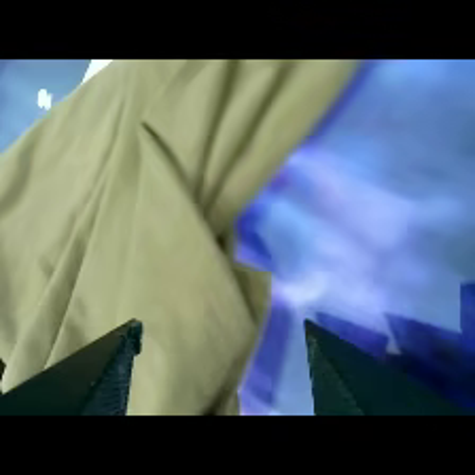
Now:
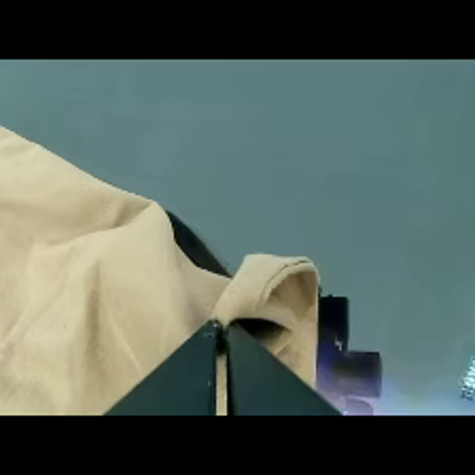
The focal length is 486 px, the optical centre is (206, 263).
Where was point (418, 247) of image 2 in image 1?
out of view
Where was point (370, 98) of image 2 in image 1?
out of view
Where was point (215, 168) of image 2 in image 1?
out of view
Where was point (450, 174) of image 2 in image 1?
out of view
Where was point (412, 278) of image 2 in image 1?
out of view
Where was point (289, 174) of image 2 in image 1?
out of view
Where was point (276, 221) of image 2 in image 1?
out of view
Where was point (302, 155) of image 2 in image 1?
out of view
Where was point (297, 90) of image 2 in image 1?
out of view
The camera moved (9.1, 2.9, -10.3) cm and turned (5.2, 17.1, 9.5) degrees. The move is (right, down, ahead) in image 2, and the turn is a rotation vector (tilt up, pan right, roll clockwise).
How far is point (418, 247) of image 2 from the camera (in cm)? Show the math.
In image 1: out of view, so can't triangulate
Depth by eye ≈ 28.9 cm
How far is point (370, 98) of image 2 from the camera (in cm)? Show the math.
In image 1: out of view, so can't triangulate
Depth by eye ≈ 30.5 cm
